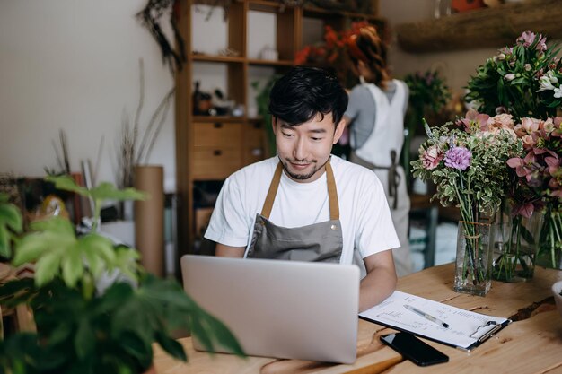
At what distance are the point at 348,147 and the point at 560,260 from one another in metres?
1.92

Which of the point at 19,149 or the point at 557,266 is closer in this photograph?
the point at 557,266

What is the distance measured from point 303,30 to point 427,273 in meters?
3.18

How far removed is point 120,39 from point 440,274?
300cm

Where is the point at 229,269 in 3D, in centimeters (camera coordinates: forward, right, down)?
(107, -10, 17)

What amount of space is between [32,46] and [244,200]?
2.52 meters

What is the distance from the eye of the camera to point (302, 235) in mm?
1773

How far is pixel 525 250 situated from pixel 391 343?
2.35ft

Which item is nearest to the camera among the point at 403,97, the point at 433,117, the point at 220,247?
the point at 220,247

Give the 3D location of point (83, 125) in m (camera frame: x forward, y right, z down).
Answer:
(3.84, -1.43, -0.45)

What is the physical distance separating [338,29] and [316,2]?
38 centimetres

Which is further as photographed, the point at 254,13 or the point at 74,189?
the point at 254,13

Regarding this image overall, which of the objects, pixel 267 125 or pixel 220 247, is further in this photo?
pixel 267 125

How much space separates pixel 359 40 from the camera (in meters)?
3.09

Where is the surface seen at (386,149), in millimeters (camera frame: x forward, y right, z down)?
(3254, 646, -231)

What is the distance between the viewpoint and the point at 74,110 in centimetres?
380

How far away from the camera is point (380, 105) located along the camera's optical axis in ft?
10.2

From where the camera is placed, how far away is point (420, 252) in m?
3.83

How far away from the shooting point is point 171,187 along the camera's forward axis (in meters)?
4.23

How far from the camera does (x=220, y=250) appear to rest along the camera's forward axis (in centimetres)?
185

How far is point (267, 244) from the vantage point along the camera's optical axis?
181cm

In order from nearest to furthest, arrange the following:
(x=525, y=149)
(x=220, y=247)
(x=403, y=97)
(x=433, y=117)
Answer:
(x=525, y=149) → (x=220, y=247) → (x=403, y=97) → (x=433, y=117)

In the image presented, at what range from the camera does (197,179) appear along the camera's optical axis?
395cm
